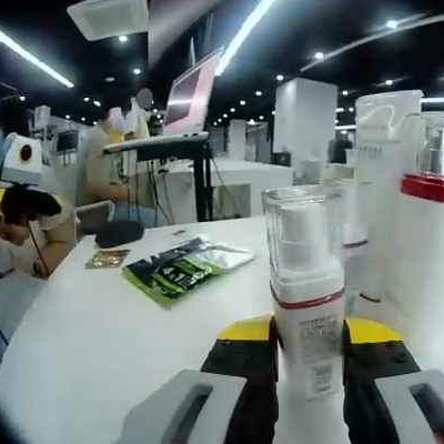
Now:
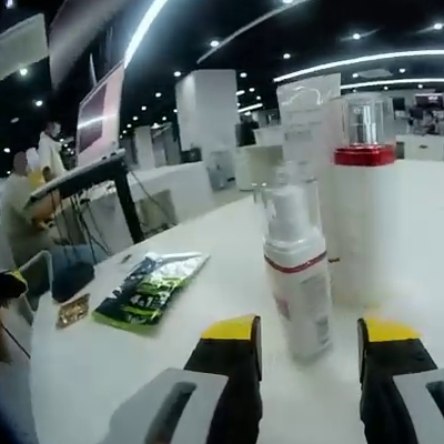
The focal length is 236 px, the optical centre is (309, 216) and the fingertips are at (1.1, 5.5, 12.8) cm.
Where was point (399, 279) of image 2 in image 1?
[438, 339]
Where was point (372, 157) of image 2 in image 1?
[442, 190]
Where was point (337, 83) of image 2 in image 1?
[417, 102]
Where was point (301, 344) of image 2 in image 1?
[298, 385]
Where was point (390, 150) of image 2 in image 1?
out of view
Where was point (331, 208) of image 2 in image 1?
[386, 241]
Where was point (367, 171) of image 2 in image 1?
[433, 207]
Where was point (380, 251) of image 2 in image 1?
[423, 303]
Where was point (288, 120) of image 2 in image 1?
[361, 135]
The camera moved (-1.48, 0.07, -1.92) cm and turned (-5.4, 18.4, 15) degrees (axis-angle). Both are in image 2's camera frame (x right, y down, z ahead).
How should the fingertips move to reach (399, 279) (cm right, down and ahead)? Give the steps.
In image 1: (438, 339)
Lens distortion: too large to triangulate
Depth ≈ 21.6 cm
Right of the camera ≈ 8.8 cm
Down from the camera ≈ 6.2 cm
Offset = (right, down, depth) − fingertips = (8.8, 6.2, 21.6) − (1.1, 5.5, 12.8) = (7.7, 0.7, 8.8) cm
If I closed now, would that point be between the fingertips? no
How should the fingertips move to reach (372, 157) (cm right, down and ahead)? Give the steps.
In image 1: (442, 190)
Lens distortion: too large to triangulate
Depth ≈ 14.2 cm
Right of the camera ≈ 3.9 cm
Down from the camera ≈ -3.8 cm
Offset = (right, down, depth) − fingertips = (3.9, -3.8, 14.2) − (1.1, 5.5, 12.8) = (2.8, -9.3, 1.4) cm
If I closed now, would that point be between the fingertips? no
